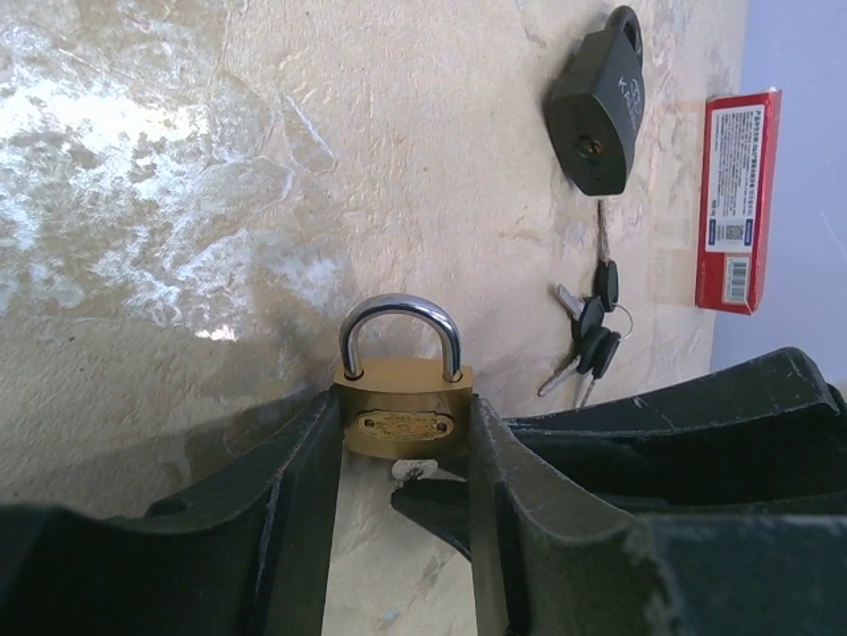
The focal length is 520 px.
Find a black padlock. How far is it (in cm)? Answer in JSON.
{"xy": [596, 102], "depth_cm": 20.3}
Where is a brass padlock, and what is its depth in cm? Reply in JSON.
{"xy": [404, 404], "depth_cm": 13.7}
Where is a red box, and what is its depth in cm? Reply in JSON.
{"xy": [743, 125], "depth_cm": 40.8}
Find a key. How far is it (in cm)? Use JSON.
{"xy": [580, 365], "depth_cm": 27.9}
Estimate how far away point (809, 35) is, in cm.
49.7
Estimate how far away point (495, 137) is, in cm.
19.7
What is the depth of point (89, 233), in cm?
9.8
